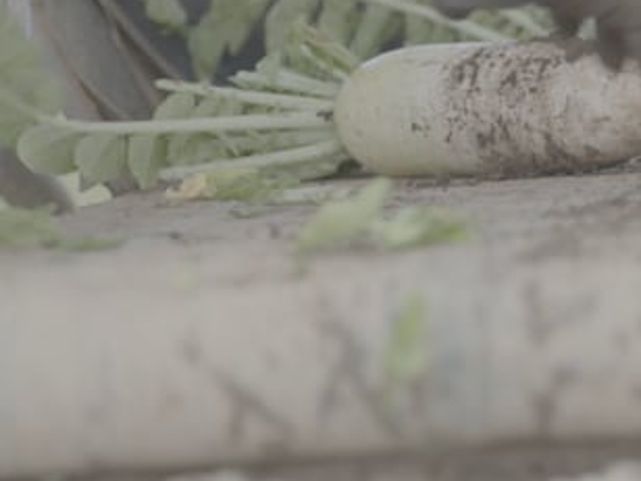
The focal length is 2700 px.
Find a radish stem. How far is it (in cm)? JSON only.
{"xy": [259, 161], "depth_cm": 147.7}
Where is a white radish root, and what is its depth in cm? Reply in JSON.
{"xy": [560, 100], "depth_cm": 139.1}
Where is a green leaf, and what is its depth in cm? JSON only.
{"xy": [236, 11], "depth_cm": 172.3}
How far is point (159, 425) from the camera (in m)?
1.022
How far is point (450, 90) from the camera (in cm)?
145.7
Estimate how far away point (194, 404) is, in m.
1.020
